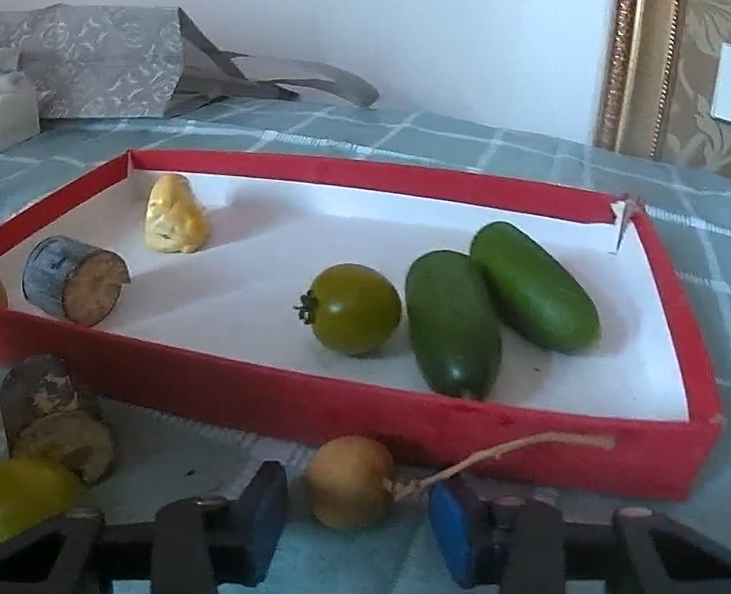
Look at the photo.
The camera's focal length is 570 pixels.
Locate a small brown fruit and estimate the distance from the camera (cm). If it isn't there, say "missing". x=349, y=479, 13.7cm
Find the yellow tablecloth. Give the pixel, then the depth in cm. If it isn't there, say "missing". missing
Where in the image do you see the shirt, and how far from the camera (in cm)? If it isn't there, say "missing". missing
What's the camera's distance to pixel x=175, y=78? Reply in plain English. 52.6cm, roughly.
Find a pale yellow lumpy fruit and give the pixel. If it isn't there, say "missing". x=174, y=223
